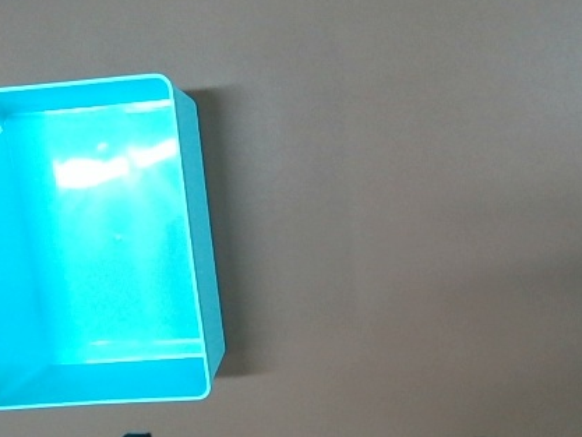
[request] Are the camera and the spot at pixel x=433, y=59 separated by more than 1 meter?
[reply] No
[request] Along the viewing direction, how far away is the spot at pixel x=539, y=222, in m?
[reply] 0.587 meters
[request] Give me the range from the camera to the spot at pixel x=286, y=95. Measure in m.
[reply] 0.611 meters
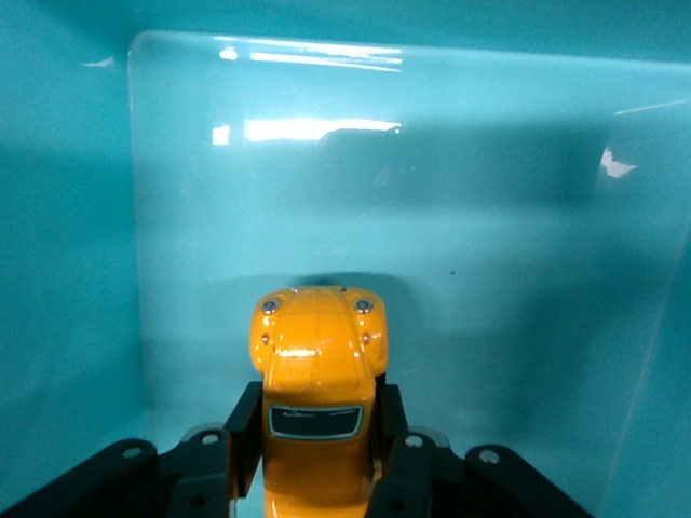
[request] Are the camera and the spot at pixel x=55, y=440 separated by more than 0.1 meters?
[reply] Yes
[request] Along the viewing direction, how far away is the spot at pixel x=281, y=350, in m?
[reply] 0.134 meters
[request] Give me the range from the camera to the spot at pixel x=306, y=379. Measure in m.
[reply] 0.131 meters
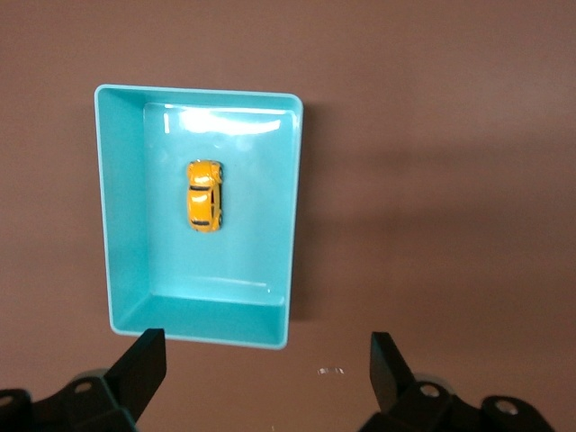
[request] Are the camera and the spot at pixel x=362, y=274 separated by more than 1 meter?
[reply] No
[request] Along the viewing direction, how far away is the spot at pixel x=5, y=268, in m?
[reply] 0.570 meters
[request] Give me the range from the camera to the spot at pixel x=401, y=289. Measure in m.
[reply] 0.540 meters
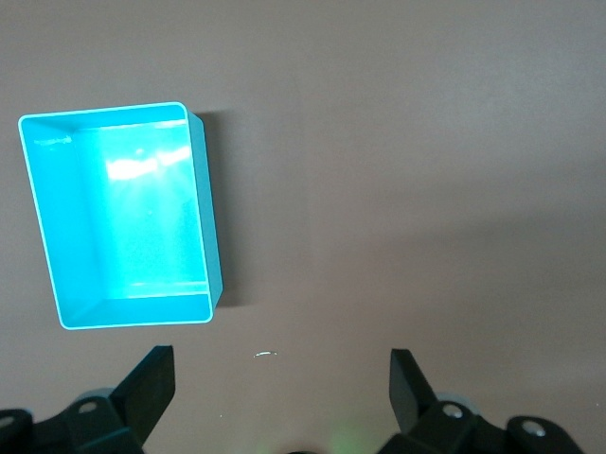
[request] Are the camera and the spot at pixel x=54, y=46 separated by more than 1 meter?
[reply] No
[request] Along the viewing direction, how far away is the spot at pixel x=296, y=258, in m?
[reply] 0.636 meters
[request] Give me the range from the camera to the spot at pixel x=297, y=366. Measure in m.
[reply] 0.673 meters
